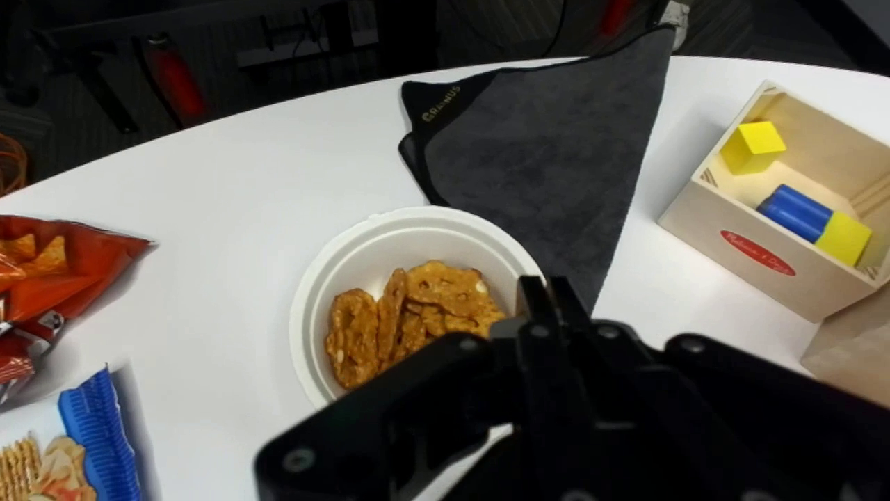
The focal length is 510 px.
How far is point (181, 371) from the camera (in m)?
0.336
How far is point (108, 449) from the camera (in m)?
0.295
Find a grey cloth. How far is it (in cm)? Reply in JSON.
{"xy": [523, 147], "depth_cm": 42.6}
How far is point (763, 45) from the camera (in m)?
1.622
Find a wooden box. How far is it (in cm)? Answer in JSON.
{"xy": [832, 165], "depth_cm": 41.2}
